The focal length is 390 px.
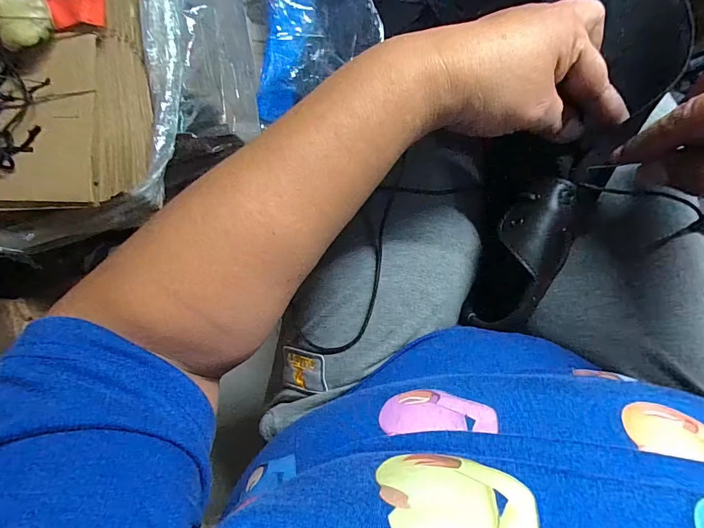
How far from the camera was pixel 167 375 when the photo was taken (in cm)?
16.4

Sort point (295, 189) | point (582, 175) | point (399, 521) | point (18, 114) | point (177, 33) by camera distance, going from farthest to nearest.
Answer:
point (177, 33)
point (18, 114)
point (582, 175)
point (295, 189)
point (399, 521)

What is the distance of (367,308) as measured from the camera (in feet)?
0.90

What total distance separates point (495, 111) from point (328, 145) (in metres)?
0.09

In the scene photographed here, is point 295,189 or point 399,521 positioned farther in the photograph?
point 295,189

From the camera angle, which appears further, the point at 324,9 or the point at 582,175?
the point at 324,9

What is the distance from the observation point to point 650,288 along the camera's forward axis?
25.6 centimetres

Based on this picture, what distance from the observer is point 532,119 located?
20.4 centimetres

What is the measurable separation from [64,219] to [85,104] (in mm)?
89

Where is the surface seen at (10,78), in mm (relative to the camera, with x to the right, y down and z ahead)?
(-246, -134, 275)

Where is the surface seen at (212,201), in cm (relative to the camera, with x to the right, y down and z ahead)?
(-6.1, -2.7, 16.7)

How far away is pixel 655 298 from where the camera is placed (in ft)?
0.84

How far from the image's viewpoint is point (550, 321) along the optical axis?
27.6cm

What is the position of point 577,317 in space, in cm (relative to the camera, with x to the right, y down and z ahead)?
(15.4, 3.7, 27.0)

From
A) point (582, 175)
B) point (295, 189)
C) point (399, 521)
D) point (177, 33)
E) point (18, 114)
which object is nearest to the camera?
point (399, 521)

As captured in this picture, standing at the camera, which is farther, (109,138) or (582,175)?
(109,138)

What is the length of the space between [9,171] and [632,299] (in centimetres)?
43.8

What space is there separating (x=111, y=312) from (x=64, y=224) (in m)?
0.20

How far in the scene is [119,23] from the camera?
0.29m

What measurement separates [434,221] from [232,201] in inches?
6.12

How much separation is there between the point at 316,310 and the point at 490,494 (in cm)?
18.2

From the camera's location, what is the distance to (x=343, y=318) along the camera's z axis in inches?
10.94

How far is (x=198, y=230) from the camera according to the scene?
16.5cm
